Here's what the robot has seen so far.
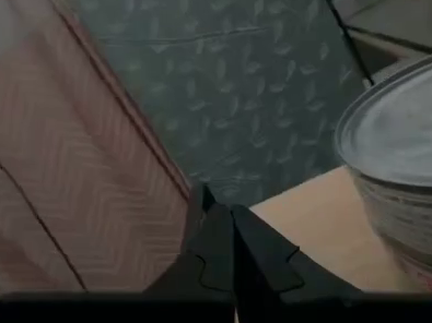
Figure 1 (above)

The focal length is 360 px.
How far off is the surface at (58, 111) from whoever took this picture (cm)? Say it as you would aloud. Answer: one hundred forty centimetres
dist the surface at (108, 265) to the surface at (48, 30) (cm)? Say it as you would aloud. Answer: one hundred two centimetres
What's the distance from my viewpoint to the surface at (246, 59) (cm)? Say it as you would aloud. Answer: one hundred fifty centimetres
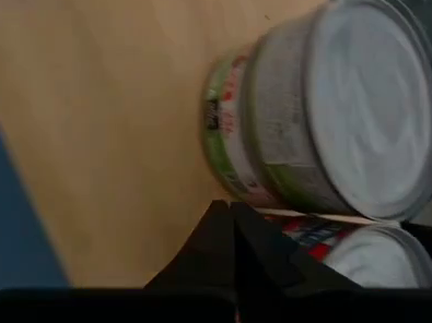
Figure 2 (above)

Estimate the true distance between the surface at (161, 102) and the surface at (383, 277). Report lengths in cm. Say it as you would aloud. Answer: eleven centimetres
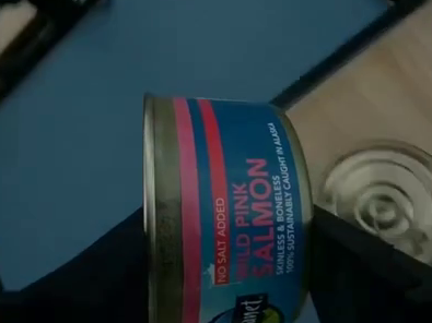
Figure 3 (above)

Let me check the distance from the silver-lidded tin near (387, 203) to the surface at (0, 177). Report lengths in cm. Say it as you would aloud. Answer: sixty-six centimetres
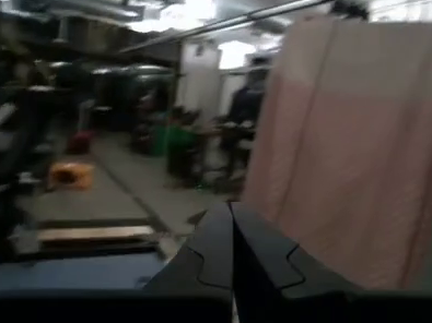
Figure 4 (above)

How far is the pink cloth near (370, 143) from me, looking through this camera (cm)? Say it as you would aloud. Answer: one hundred sixty-six centimetres
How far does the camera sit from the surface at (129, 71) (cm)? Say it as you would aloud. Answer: five hundred sixty-eight centimetres
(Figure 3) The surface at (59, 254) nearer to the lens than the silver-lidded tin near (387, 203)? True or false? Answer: false
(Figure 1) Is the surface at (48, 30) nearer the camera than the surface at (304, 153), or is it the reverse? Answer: the surface at (48, 30)
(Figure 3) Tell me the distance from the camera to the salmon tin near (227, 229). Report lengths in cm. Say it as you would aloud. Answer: eight centimetres
